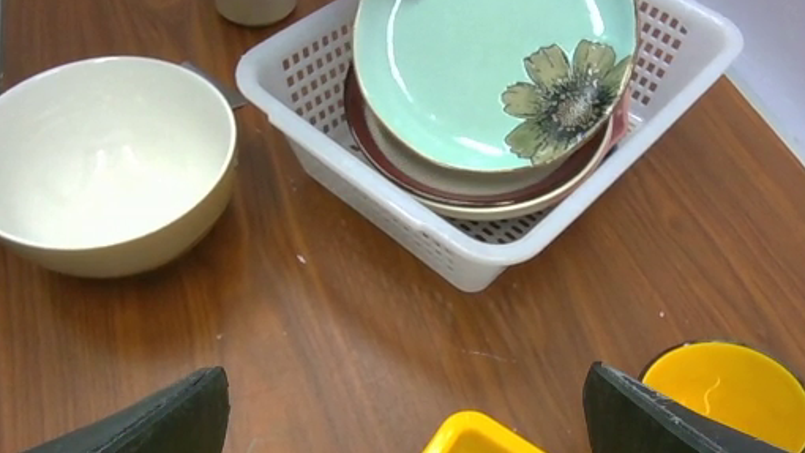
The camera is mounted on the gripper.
If the gripper moves 20 inches in the direction it points, is it still short of the flowered pale-green plate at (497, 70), or not? (Y/N)
N
gripper pushed 2 inches where it points... still short of the yellow mug? (Y/N)
Y
If the gripper were to line up with the yellow mug, would it shift left or right?
right
